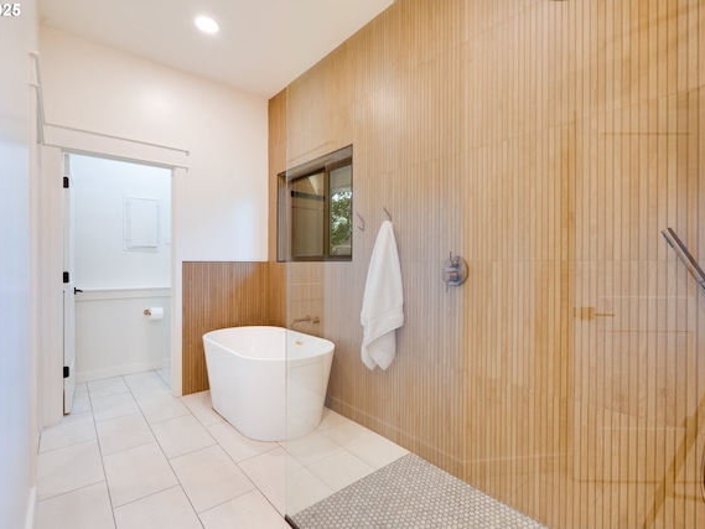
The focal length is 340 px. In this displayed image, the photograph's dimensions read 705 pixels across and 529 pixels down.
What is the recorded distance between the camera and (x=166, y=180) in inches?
150

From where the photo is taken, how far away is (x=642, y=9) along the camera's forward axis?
1.15 m

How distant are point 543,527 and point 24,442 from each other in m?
2.14

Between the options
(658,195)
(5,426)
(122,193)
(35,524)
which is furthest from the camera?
(122,193)

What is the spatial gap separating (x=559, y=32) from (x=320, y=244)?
1.73 m

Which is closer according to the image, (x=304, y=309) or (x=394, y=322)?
(x=394, y=322)

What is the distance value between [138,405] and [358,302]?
2.02 metres

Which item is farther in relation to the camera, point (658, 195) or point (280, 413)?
point (280, 413)

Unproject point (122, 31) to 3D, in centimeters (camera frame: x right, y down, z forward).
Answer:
(-166, -168, 250)

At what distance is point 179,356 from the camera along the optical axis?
9.70 feet

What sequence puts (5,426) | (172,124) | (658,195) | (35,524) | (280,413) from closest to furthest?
(5,426) < (658,195) < (35,524) < (280,413) < (172,124)

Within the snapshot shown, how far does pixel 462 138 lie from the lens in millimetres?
1728

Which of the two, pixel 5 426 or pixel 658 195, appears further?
pixel 658 195

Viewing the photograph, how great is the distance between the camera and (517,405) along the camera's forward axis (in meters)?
1.53

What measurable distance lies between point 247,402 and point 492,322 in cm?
164

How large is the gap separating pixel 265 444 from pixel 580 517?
1.73 meters

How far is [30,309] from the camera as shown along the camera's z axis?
1549mm

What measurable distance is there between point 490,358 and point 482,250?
52cm

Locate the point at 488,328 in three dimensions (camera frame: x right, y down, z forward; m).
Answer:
(0.66, 0.31, 1.64)

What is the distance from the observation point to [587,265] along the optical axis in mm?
1303

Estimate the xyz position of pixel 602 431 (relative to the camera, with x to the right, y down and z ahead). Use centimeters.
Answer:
(96, 64, 128)

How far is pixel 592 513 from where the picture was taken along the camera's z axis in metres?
1.30

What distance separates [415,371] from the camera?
1.99 metres
